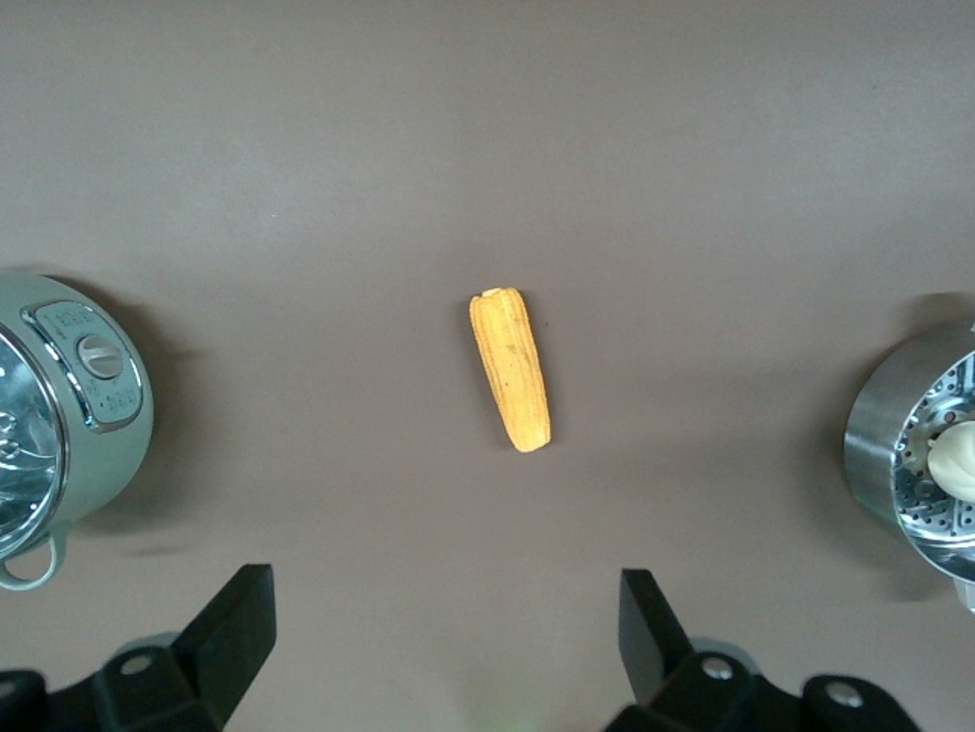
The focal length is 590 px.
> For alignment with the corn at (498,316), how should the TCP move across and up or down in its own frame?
0.021 meters right / 0.063 meters up
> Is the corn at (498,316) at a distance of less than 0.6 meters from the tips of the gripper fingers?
Yes
